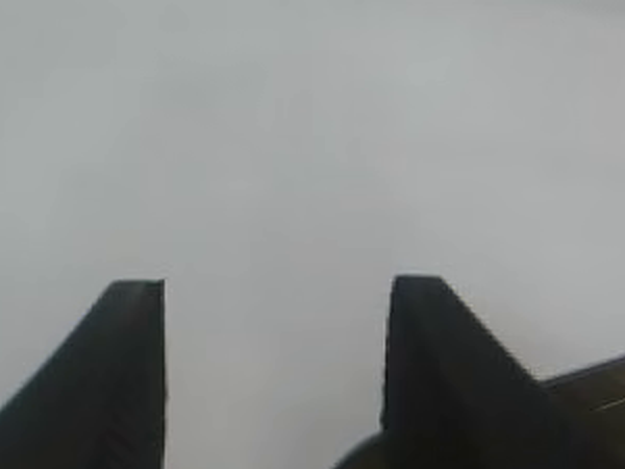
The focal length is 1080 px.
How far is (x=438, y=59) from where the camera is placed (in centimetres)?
36.1

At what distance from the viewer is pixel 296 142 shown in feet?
1.138

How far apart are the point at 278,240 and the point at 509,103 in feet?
0.297

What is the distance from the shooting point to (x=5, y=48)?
1.173 feet

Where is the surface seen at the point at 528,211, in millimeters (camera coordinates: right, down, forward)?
(67, -7, 340)

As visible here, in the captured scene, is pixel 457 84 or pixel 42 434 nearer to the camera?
pixel 42 434

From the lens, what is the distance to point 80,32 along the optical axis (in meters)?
0.361

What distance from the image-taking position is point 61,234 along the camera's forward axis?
333 millimetres

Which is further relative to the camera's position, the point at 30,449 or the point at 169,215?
the point at 169,215

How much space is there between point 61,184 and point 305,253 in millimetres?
80

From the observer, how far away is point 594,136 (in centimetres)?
35.1

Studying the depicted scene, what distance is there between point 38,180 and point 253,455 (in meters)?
0.109

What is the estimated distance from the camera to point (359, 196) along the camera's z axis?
0.340 meters

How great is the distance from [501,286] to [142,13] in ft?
0.495

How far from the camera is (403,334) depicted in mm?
113

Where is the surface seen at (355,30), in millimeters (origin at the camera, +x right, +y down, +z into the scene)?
(15, -70, 364)

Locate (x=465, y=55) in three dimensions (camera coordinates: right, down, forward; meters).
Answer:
(0.052, -0.061, 0.362)

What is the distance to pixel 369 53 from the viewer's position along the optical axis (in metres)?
0.361

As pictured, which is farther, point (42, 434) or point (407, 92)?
point (407, 92)

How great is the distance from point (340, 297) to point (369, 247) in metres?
0.019

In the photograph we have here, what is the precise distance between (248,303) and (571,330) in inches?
3.76
